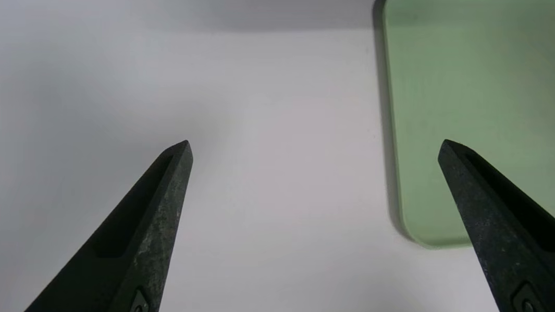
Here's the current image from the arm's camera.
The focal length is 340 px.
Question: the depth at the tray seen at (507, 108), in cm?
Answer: The tray seen at (507, 108) sits about 34.1 cm away.

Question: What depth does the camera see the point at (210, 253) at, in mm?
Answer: The camera is 314 mm from the point at (210, 253).

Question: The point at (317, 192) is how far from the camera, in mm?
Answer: 325 mm.

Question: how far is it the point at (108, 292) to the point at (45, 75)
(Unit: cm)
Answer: About 34.1 cm.

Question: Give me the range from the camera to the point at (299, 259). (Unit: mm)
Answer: 317 mm.

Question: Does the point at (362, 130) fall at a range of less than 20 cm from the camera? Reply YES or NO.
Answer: NO

